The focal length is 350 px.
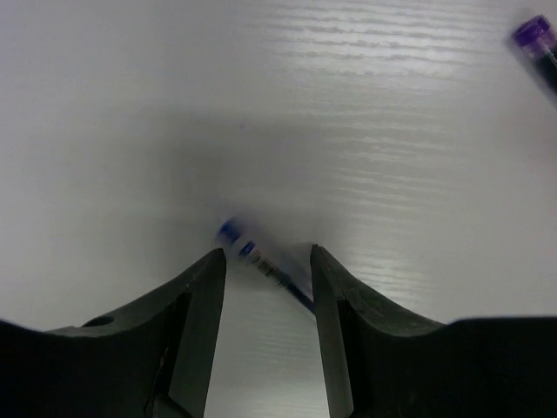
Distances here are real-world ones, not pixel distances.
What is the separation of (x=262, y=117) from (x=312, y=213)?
4.5 cm

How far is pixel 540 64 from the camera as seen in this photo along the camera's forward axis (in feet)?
0.412

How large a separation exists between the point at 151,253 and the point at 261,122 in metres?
0.076

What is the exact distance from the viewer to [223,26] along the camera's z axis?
0.419ft

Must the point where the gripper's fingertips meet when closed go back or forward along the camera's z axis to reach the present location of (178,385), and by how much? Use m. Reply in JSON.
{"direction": "back", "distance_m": 0.066}

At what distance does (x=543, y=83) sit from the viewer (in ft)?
0.428

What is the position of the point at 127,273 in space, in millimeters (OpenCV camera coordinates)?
(-70, 28, 157)

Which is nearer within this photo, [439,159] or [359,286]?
[359,286]

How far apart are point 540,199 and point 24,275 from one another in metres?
0.232

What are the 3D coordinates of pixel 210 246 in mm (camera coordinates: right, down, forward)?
(-31, 16, 152)

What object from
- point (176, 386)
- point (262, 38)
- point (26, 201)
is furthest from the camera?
point (26, 201)

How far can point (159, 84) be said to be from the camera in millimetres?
134

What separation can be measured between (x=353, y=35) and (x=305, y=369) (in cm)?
15.1

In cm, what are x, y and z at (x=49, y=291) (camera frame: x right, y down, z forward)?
(-10.9, 3.8, 16.1)

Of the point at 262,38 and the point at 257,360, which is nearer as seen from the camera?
the point at 262,38

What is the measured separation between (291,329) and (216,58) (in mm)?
123

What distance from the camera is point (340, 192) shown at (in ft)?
0.473

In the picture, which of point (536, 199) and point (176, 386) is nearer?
point (176, 386)

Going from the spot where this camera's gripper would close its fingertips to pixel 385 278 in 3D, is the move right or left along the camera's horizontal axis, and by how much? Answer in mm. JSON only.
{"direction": "right", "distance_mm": 53}

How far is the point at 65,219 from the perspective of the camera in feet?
0.494

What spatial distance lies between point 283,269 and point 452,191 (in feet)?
0.260

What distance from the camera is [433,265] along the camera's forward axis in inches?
6.01

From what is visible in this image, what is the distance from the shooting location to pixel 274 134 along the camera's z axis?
0.138 metres

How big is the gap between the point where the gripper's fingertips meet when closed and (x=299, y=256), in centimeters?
1.4

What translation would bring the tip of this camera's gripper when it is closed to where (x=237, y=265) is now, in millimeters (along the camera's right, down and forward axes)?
(-14, 5, 5)

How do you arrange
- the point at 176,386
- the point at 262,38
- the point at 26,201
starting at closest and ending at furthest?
the point at 176,386 < the point at 262,38 < the point at 26,201

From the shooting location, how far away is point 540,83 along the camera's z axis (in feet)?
0.428
